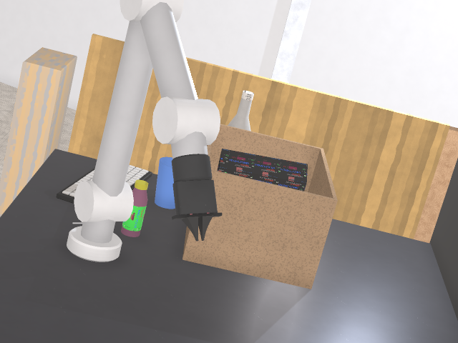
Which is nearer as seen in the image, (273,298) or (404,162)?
(273,298)

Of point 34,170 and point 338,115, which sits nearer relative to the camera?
point 338,115

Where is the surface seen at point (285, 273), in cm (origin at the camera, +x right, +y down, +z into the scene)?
(12.8, 23.0, 232.0)

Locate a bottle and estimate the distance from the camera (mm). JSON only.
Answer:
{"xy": [138, 211], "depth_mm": 2346}

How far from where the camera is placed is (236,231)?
229.0 cm

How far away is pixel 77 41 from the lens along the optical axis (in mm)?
5509

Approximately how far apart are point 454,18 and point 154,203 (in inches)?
99.93

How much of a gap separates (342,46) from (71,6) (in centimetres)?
151.2

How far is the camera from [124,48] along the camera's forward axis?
2080 mm

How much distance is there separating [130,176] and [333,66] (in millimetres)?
2448

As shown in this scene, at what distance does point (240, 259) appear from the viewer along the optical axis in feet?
7.580

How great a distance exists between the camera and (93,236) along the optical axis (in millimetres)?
2192

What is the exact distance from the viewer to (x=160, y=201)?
258.9cm

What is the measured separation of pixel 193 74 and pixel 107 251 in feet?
3.257

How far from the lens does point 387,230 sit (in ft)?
10.378

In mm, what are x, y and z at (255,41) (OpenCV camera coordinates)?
(129, -647, 5103)

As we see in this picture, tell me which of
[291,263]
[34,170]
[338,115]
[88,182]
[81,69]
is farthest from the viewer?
[81,69]

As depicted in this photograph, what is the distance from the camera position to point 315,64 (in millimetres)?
5002
